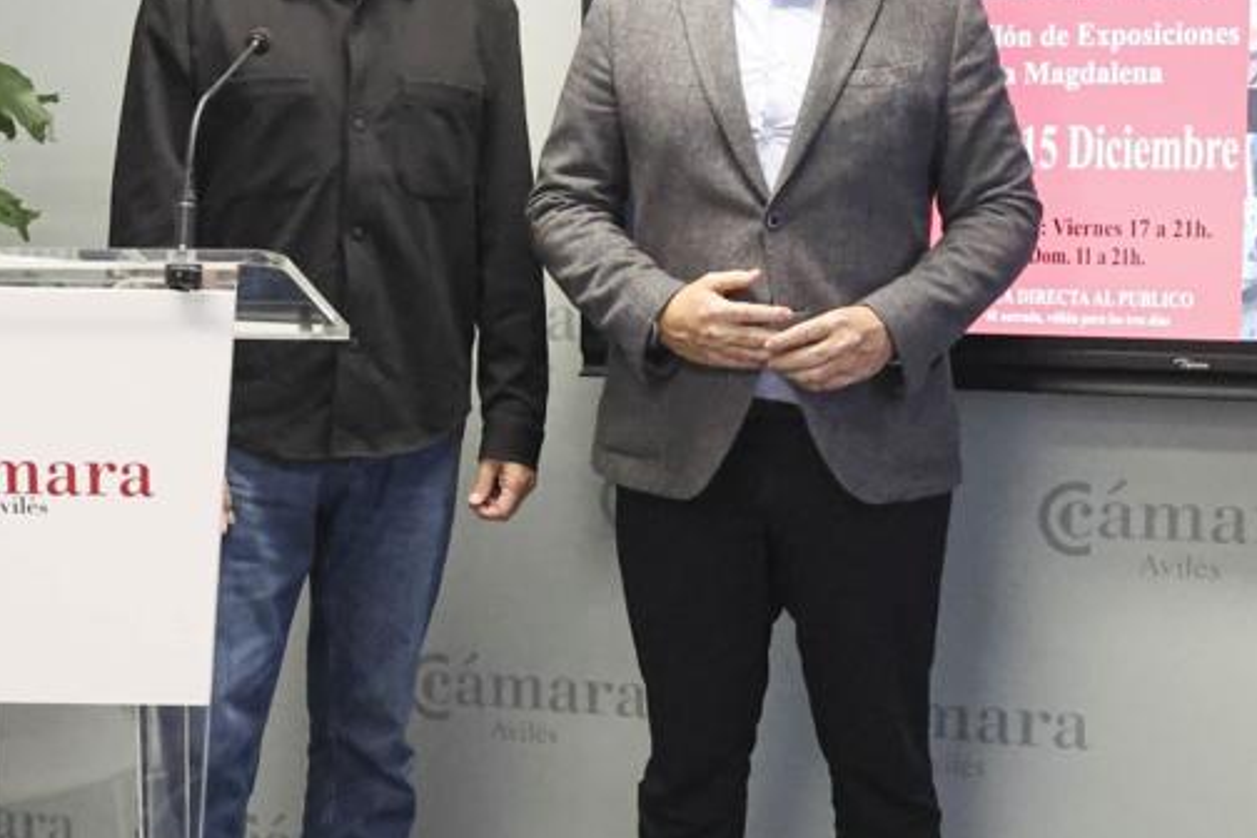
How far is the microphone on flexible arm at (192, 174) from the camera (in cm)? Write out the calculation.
Opposite edges: (261, 30), (171, 284)
True span ≈ 23.8 cm
Span in the image = √((261 − 171)² + (284 − 30)²) = 269 px
Focal length ≈ 2200 px
Depth = focal length × true span ÷ span in the image = 2200 × 23.8 ÷ 269 = 194.6 cm
